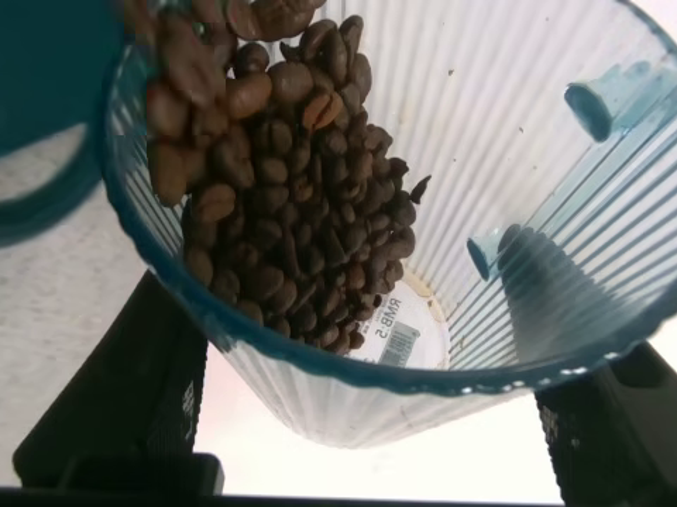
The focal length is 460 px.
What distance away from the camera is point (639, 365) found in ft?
0.27

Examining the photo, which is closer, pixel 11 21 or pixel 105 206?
pixel 11 21

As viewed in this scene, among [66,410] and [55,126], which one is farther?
[55,126]

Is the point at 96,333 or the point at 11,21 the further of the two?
the point at 96,333

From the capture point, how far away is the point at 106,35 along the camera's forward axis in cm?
11.9

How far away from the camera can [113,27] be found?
0.12m

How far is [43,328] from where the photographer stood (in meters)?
0.25

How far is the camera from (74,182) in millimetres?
106

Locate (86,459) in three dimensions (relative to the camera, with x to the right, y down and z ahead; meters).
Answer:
(-0.036, 0.029, 0.063)

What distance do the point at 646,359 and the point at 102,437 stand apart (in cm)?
9.3

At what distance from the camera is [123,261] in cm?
29.9

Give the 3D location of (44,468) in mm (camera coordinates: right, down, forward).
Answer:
(-41, 30, 62)

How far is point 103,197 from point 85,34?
14.7 cm

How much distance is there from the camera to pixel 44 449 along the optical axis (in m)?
0.06

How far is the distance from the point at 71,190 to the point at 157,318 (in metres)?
0.04

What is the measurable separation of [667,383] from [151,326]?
9.3cm

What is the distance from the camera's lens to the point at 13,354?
9.42 inches
